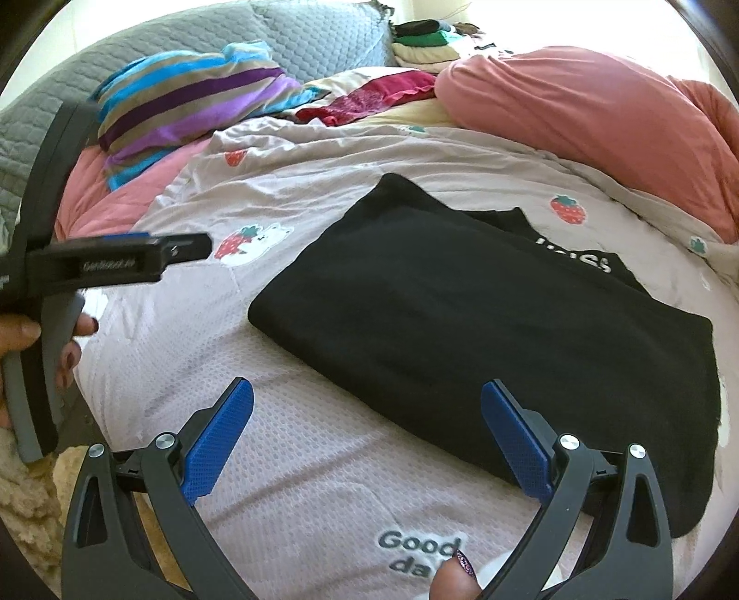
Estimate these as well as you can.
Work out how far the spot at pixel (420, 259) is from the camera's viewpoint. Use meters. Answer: Depth: 0.224 m.
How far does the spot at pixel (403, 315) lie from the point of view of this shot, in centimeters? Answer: 18.7 cm from the camera.
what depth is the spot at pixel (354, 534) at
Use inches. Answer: Estimated at 4.5 in.
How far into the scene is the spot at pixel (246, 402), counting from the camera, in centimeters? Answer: Looks like 10.1 cm.
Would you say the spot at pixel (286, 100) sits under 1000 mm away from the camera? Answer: yep
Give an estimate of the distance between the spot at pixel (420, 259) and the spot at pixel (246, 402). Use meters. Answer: Approximately 0.170 m.
